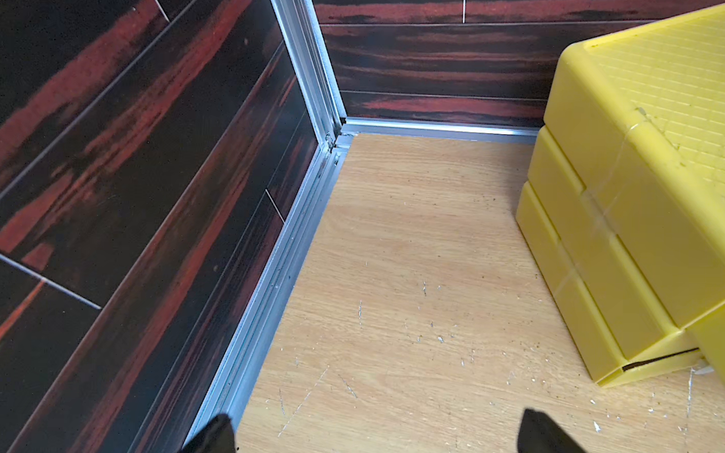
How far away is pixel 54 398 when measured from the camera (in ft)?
0.92

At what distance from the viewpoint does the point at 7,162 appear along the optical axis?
23.8 centimetres

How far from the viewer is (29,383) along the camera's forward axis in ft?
0.87

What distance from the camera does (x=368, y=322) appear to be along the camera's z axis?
1.377 ft

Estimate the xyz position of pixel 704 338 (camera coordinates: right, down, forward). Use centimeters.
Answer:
(21.2, 6.5, 20.6)

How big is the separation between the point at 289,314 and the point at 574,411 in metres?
0.33

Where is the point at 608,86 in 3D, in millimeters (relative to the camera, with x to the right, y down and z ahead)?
(178, -95, 246)

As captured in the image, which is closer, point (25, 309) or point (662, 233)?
point (662, 233)

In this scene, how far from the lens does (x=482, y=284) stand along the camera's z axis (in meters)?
0.42

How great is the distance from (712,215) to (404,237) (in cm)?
32.1

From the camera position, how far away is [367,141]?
594mm

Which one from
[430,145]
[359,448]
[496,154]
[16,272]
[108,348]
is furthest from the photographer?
[430,145]

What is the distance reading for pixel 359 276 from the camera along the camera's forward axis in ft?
1.50

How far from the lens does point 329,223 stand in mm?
513

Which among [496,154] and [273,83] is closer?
[273,83]

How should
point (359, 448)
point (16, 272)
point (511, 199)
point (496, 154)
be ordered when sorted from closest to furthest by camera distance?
1. point (16, 272)
2. point (359, 448)
3. point (511, 199)
4. point (496, 154)

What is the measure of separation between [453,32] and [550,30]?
0.379ft

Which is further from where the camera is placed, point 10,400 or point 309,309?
point 309,309

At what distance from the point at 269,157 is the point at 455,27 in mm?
299

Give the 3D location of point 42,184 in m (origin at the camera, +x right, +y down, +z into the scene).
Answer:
(-0.230, -0.028, 0.257)

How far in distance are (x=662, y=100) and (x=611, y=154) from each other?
0.04 m

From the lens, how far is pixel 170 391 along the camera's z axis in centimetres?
38.9

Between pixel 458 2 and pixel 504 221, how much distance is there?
263 mm
